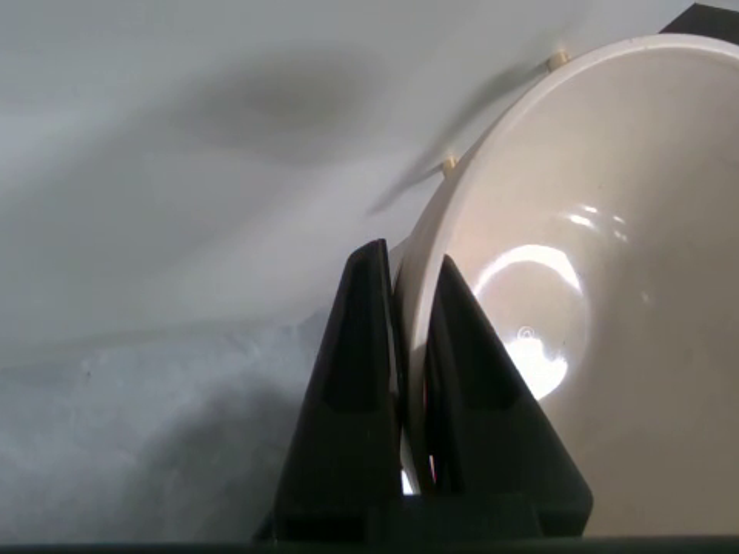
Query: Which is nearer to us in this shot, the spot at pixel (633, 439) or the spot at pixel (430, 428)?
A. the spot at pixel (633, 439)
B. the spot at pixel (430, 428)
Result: B
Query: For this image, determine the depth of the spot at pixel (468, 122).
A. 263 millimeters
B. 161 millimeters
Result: A
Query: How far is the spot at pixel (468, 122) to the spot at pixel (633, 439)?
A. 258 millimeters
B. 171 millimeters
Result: B
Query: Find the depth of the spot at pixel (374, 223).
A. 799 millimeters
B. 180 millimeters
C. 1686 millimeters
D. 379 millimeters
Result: D
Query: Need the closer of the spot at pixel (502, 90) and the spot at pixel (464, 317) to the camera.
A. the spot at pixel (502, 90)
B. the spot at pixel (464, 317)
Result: B
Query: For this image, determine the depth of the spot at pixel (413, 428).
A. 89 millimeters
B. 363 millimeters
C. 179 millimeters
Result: A
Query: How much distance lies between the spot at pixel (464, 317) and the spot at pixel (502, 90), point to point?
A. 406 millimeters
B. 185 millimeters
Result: B
